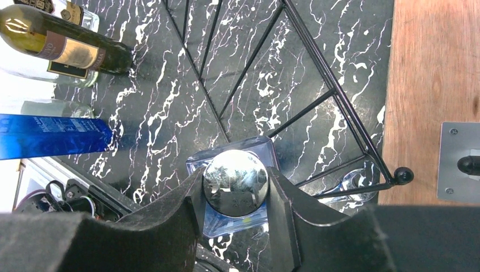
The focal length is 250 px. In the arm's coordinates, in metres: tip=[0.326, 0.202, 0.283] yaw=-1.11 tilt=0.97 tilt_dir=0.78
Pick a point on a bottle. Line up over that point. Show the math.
Bottle: at (41, 35)
Where the gripper would land: (237, 169)
Offset right in the picture ≈ -0.367 m
Offset up in the picture ≈ 0.183 m
Picture right, in the arm's axes = (cos(yaw), sin(yaw)) = (cos(-1.11), sin(-1.11)) = (0.445, -0.896)
Picture up, in the arm's axes = (-sin(yaw), cos(yaw)) = (0.896, 0.445)
Move = offset right × picture right + offset up × picture up = -0.367 × (0.445, -0.896) + 0.183 × (0.896, 0.445) = (0.001, 0.410) m
Target = tip + move = (0.326, 0.202) + (0.001, 0.410) = (0.327, 0.612) m
Distance to move = √(0.001² + 0.410²) = 0.410 m
Lined up to begin with (within 0.02 m)? 0.410 ≥ 0.02, so no
